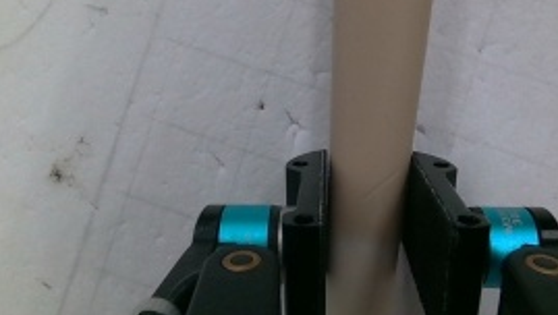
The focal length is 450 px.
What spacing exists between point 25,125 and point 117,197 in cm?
2.9

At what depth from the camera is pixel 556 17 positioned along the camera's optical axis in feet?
0.346

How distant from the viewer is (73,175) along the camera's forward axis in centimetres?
11.4

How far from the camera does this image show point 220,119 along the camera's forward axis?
4.40 inches

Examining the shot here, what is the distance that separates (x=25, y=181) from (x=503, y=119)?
0.386 ft

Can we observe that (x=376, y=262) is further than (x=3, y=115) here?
No

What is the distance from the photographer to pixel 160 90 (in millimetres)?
113

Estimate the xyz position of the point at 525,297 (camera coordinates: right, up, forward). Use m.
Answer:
(0.034, -0.019, 0.058)

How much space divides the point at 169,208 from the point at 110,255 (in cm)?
1.8

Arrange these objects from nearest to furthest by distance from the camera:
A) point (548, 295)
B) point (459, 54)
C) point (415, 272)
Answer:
point (548, 295) → point (415, 272) → point (459, 54)

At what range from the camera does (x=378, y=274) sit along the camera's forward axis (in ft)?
0.283

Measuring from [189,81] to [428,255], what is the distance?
70 millimetres

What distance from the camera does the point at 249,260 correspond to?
0.230 ft

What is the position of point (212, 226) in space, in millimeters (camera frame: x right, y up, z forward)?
(-11, -12, 78)

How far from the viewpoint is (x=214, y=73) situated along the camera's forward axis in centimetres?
11.2

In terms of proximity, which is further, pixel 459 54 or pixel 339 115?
pixel 459 54

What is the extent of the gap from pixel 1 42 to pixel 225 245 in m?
0.085

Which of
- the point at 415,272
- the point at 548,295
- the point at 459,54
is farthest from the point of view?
the point at 459,54

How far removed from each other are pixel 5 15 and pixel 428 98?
0.107 m

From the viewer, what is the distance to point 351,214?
86 millimetres

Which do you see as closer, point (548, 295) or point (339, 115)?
point (548, 295)

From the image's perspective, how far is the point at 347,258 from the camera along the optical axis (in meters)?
0.086

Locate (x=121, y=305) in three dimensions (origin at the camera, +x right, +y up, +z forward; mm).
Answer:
(-38, -36, 111)
